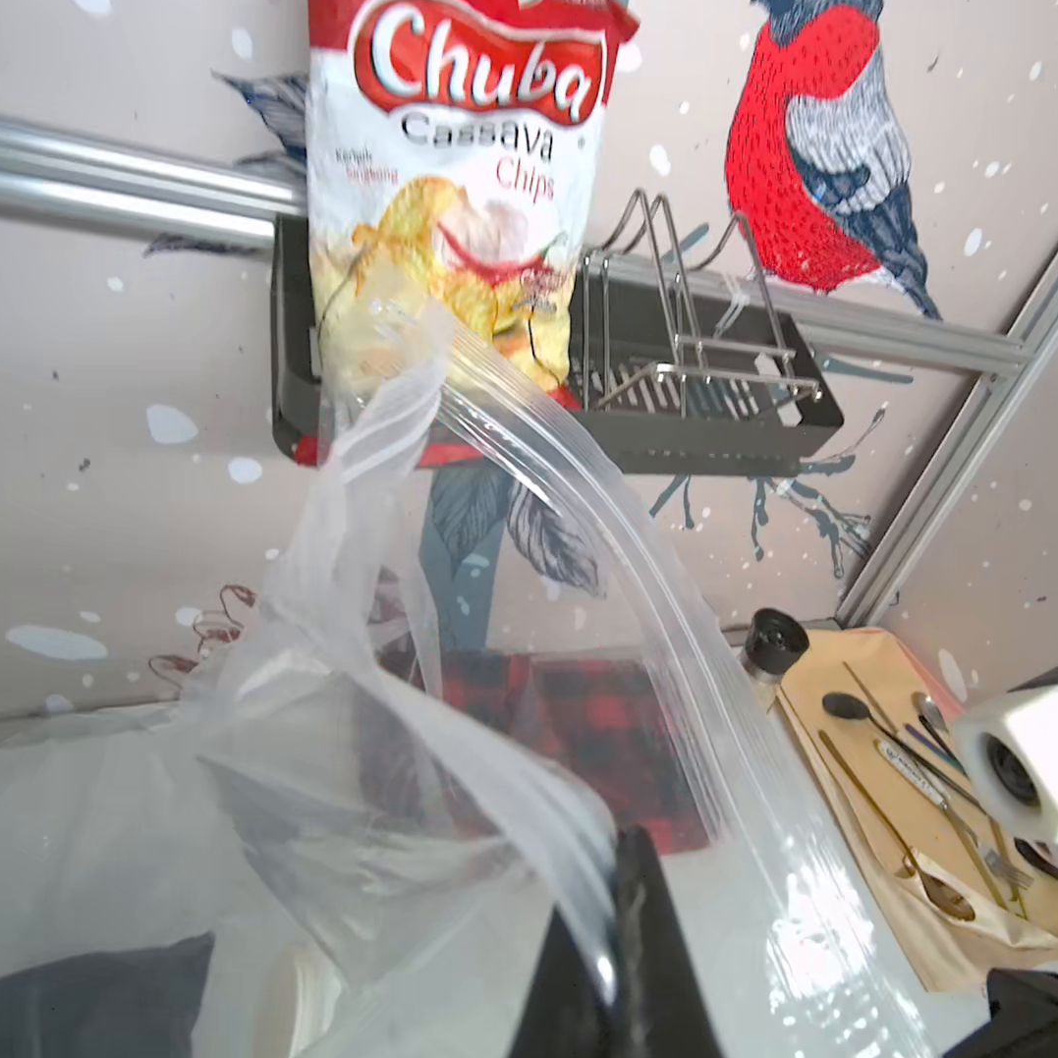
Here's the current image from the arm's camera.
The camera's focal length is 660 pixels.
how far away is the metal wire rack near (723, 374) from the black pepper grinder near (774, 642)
31.1 cm
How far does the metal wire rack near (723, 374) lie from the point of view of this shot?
49.7 cm
